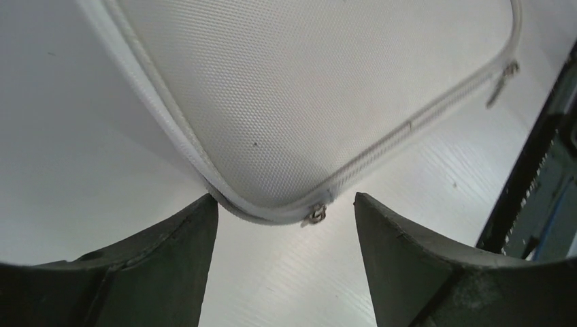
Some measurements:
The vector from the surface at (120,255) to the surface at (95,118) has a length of 14.9 centimetres.
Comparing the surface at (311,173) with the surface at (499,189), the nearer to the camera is the surface at (311,173).
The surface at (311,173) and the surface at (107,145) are 13.6 centimetres apart.
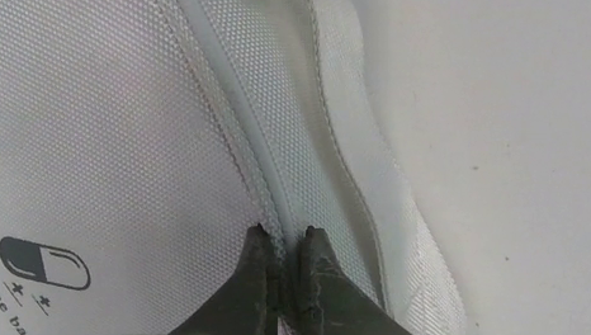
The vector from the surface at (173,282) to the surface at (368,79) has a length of 10.5 centimetres.
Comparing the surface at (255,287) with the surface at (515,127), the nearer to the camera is the surface at (255,287).
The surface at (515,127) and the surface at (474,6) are 4.4 centimetres apart.
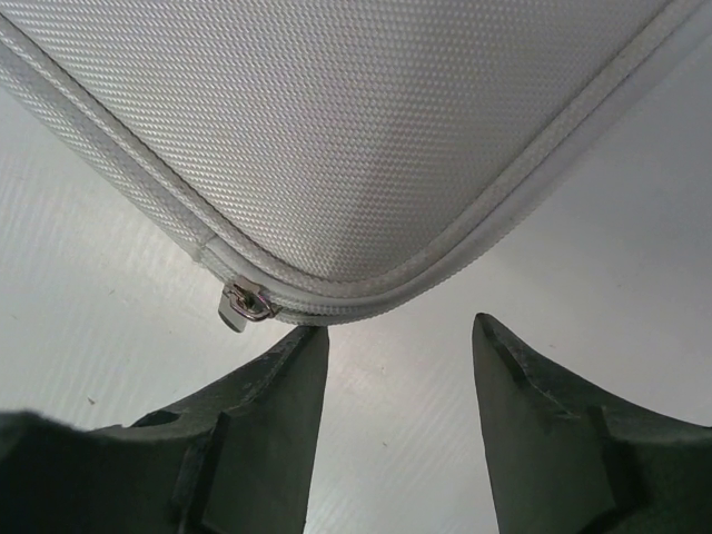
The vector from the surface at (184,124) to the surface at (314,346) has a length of 6.0 centimetres.
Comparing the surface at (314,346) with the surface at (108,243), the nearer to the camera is the surface at (314,346).
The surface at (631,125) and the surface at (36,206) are 26.3 centimetres apart.
